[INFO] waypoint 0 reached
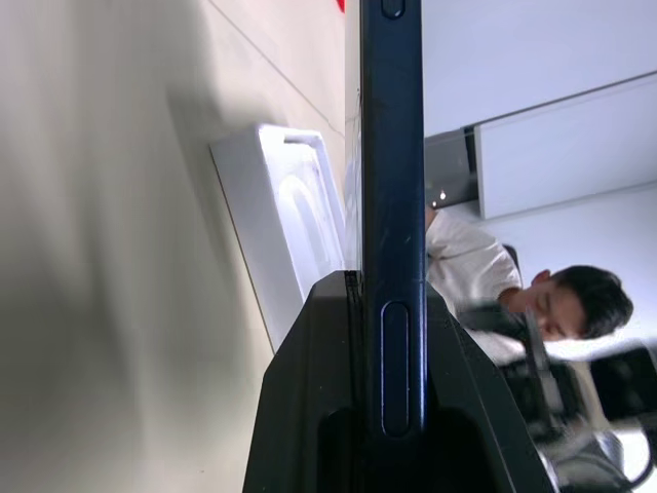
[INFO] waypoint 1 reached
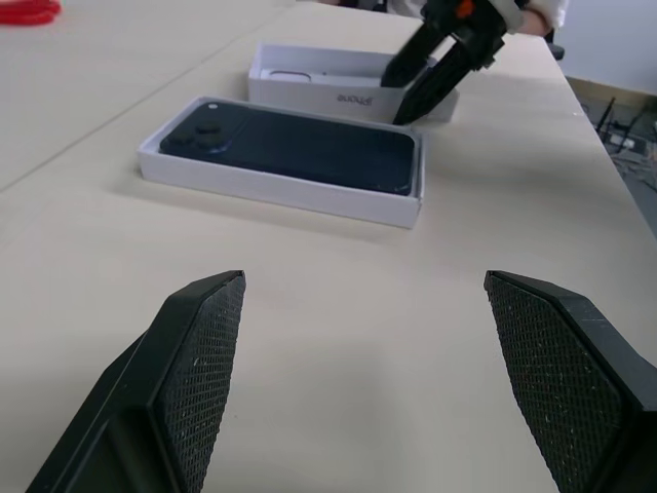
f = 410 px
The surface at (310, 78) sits 39.5cm from the camera.
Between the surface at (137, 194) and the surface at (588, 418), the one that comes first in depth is the surface at (588, 418).
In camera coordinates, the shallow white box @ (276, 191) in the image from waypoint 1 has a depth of 23.8cm.
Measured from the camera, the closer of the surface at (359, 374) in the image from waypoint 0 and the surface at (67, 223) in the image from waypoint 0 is the surface at (359, 374) in the image from waypoint 0.
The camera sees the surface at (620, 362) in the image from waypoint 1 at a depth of 6.2cm.
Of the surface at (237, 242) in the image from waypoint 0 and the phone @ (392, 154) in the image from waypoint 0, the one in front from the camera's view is the phone @ (392, 154) in the image from waypoint 0.
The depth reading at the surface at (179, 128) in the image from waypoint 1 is 26.0cm.
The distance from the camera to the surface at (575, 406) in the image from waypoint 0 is 24.1cm.
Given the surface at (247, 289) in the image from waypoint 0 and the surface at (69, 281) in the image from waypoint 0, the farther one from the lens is the surface at (247, 289) in the image from waypoint 0.
